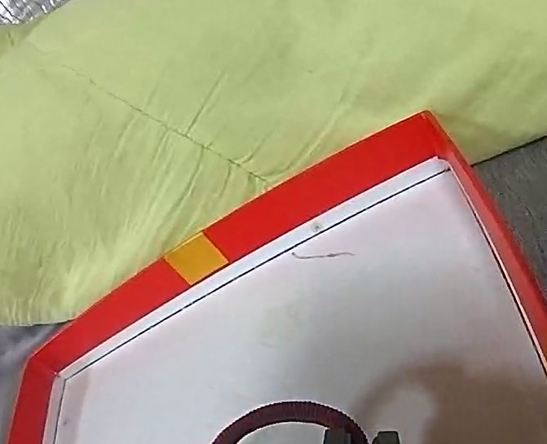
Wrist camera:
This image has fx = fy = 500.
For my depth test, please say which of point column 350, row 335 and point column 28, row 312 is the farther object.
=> Point column 28, row 312.
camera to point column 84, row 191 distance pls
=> 26.7 centimetres.
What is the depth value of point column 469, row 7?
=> 17.0 centimetres.
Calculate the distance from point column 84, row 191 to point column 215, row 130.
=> 8.8 centimetres.
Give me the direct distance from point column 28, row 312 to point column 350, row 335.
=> 26.4 centimetres.
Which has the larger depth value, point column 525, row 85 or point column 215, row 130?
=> Point column 215, row 130.
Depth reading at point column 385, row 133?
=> 19.4 centimetres.
